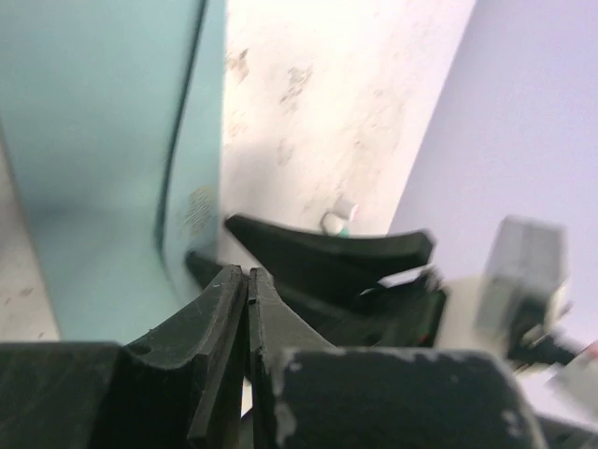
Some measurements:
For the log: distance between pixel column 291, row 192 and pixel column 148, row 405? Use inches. My estimate is 11in.
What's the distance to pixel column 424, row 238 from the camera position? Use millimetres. About 225mm from the camera.
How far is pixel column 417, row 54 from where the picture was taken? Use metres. Roughly 0.50m from the viewpoint.
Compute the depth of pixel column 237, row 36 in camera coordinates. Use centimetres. Roughly 20cm.
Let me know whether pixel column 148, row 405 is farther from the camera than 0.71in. yes
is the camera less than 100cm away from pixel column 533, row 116 yes
